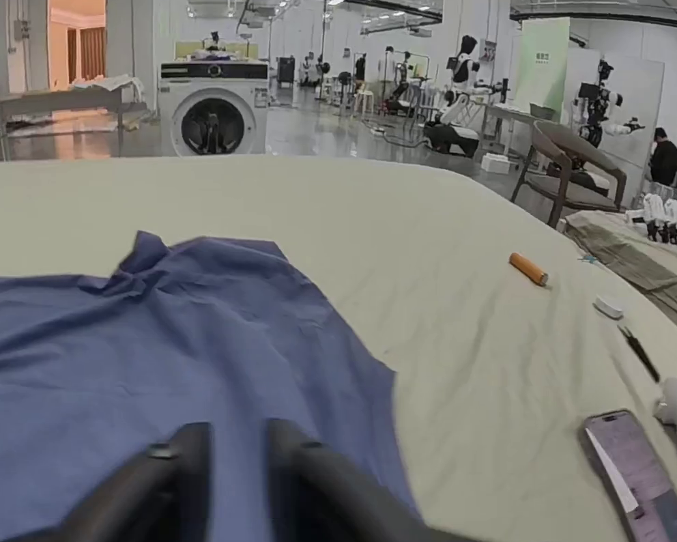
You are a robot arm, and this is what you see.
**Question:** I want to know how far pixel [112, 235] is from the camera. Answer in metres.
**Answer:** It's about 0.493 m away.

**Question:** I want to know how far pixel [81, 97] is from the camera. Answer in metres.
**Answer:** It's about 1.542 m away.

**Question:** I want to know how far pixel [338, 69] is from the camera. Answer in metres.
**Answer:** It's about 7.491 m away.

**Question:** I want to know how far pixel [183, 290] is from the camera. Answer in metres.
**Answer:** It's about 0.367 m away.

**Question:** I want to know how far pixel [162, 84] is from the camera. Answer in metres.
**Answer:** It's about 1.741 m away.

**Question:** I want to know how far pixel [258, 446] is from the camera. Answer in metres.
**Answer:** It's about 0.257 m away.

